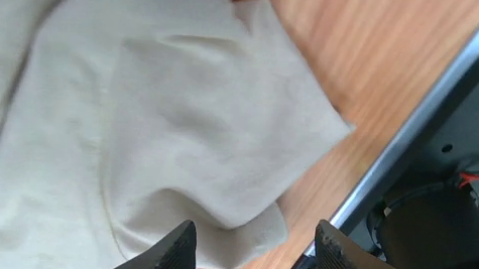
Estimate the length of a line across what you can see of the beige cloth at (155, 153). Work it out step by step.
Actual size ≈ 14.7 cm
Edge pixels: (15, 91), (279, 208)
Apparent size = √((279 − 15)² + (208 − 91)²) = 289 px
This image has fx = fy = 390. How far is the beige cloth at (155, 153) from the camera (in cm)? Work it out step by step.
Depth = focal length × actual size ÷ apparent size = 390 × 14.7 ÷ 289 = 19.8 cm
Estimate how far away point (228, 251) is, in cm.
23.1
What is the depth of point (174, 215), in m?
0.23
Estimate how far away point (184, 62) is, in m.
0.17
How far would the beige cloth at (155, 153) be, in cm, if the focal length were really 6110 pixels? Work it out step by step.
Depth = focal length × actual size ÷ apparent size = 6110 × 14.7 ÷ 289 = 310.8 cm
